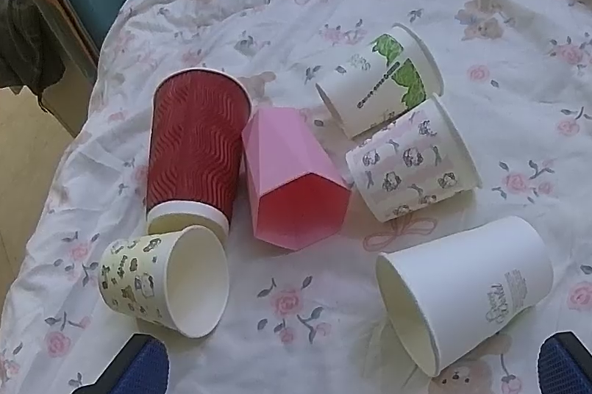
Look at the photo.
[request] Cutting a taut straight cable from the camera to each object, which object, the green-print cup near 393,73 or the plain white cup near 450,292, gets the shorter cable? Format: JSON
[reply] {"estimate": "the plain white cup"}
[request] If the image is covered over from the top downward, is the plain white cup near 450,292 hidden before the green-print cup near 393,73? Format: JSON
[reply] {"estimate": "no"}
